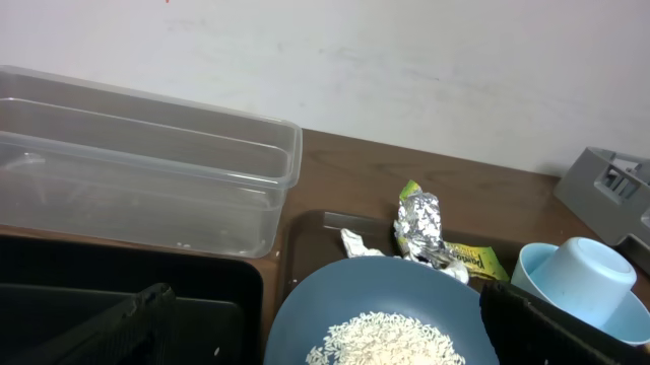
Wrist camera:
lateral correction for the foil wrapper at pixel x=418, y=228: right
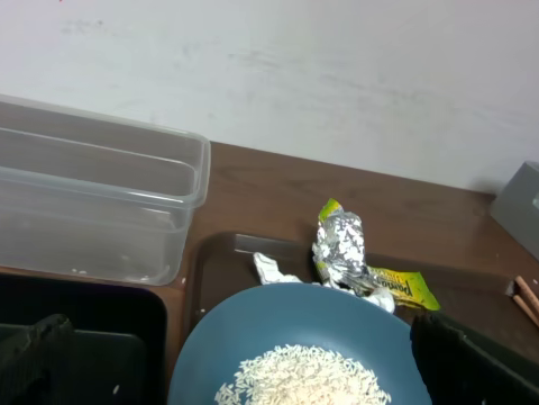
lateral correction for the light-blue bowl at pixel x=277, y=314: right
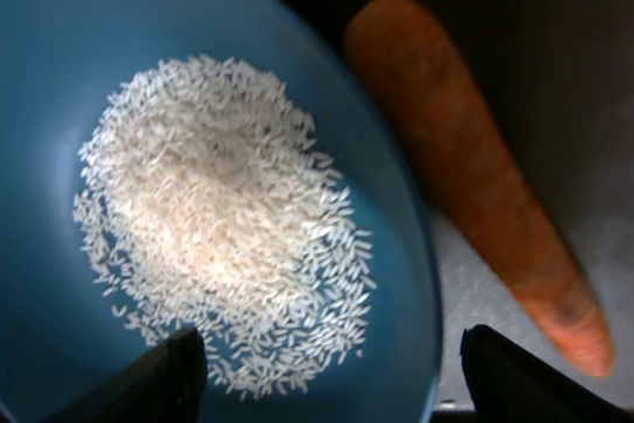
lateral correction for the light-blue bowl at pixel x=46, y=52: left
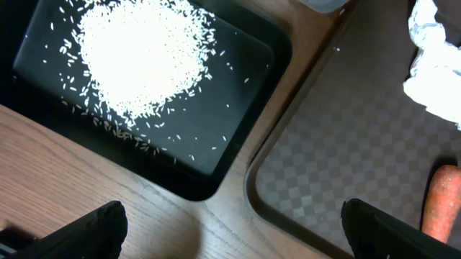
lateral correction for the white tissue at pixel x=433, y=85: right
